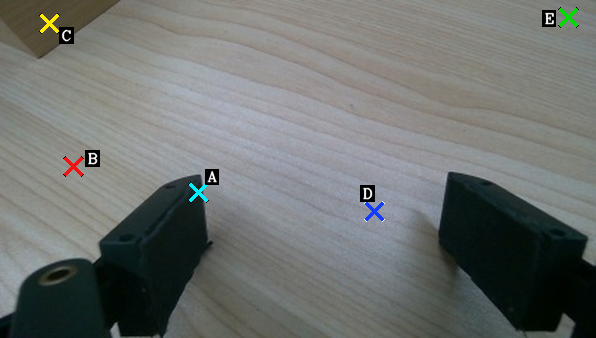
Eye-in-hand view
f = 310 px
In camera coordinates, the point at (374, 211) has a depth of 11 centimeters.
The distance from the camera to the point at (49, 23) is 14 centimeters.
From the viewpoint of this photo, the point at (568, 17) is 16 centimeters away.
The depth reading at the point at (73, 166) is 11 centimeters.
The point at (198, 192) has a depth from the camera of 8 centimeters.
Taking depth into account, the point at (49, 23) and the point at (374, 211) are 17 centimeters apart.
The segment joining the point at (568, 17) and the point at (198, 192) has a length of 20 centimeters.
